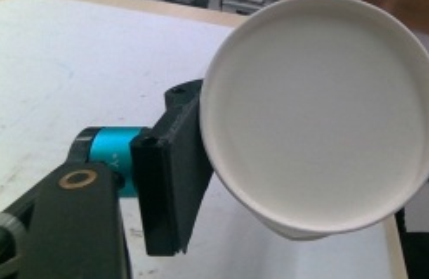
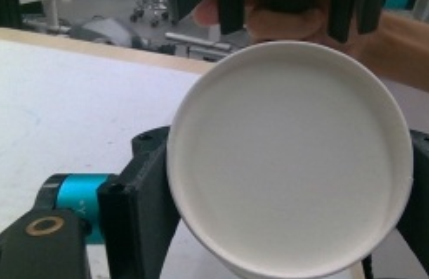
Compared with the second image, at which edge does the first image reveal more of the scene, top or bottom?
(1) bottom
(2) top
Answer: 1
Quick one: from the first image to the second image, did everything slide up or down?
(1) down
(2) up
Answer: 1
